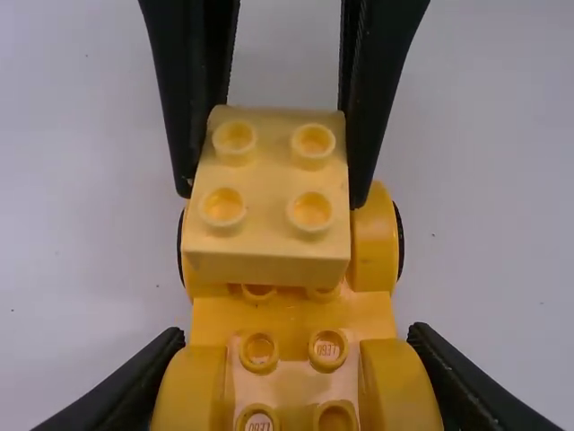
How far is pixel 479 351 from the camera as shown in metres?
0.104

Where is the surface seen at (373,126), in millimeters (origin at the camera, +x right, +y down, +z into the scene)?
(16, -19, 71)

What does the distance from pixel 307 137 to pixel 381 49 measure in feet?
0.074

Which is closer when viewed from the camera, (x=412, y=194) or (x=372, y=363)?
(x=372, y=363)

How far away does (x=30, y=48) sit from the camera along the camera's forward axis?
17.8 cm

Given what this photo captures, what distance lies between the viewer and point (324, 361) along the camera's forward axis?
0.264ft

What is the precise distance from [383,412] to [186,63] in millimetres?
76

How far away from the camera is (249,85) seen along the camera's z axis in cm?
16.4

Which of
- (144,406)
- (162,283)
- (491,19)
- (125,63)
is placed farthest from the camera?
(491,19)

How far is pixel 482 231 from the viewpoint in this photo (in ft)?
0.411

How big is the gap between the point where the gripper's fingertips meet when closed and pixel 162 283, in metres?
0.050

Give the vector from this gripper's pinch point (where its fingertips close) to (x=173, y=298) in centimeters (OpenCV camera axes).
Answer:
(-3.9, -0.9, 1.7)

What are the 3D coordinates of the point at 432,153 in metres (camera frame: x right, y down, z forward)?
(0.057, -0.027, 0.144)

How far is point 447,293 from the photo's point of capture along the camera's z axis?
11.3 centimetres

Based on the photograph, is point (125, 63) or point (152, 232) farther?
point (125, 63)

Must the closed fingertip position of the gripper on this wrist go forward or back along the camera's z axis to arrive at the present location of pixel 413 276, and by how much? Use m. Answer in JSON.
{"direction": "forward", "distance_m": 0.022}

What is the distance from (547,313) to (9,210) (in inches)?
7.47

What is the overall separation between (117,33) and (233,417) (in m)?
0.197

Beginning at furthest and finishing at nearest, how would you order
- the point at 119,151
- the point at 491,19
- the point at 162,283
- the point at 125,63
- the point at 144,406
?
the point at 491,19 > the point at 125,63 > the point at 119,151 > the point at 162,283 > the point at 144,406

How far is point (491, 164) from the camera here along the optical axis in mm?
141

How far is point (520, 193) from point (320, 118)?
9.8 centimetres

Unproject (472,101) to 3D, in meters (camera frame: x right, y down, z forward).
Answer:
(0.082, -0.054, 0.160)

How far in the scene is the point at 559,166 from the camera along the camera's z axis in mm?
141

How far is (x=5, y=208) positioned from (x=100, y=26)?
117mm

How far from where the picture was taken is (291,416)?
0.077 meters

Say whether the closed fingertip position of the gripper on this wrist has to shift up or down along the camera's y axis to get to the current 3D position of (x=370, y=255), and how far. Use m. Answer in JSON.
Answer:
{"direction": "up", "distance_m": 0.025}

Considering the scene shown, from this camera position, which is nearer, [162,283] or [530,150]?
[162,283]
